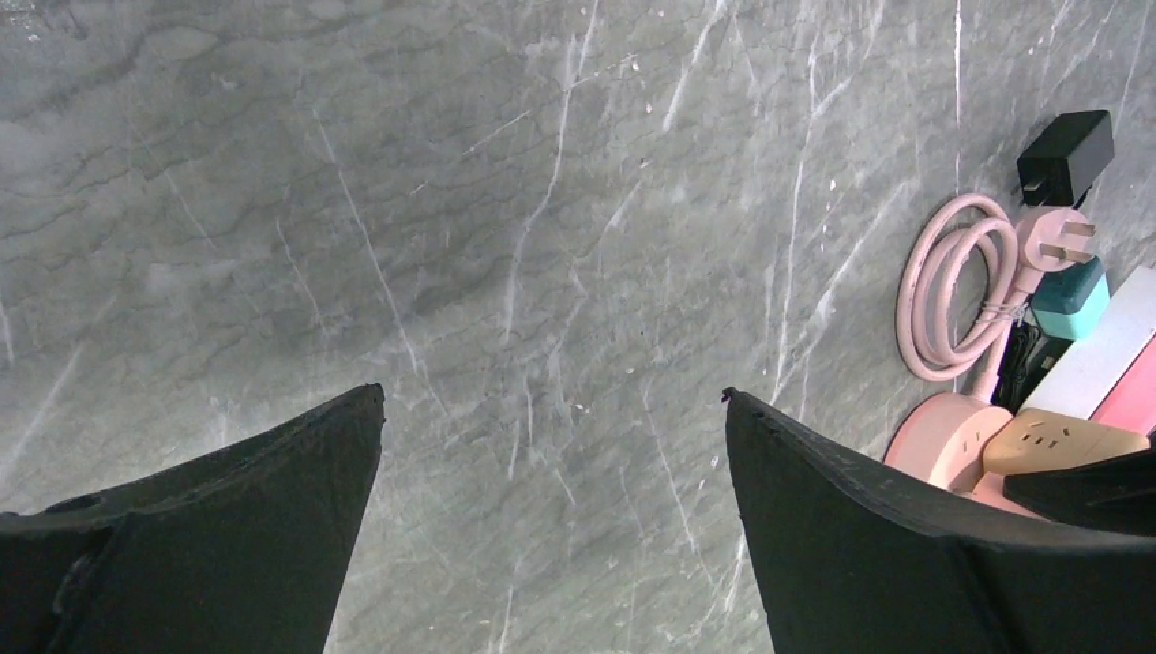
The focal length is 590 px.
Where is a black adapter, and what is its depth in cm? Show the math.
Pixel: (1065, 157)
Endpoints: (1017, 165), (1113, 155)
Size in the image = sqrt((1113 - 1017)^2 + (165 - 155)^2) = 97 px
True size: about 5.9 cm
Distance from the camera = focal length * true size / size in the image = 590 * 5.9 / 97 = 35.9 cm
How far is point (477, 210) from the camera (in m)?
0.20
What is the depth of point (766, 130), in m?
0.26
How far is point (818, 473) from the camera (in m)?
0.09
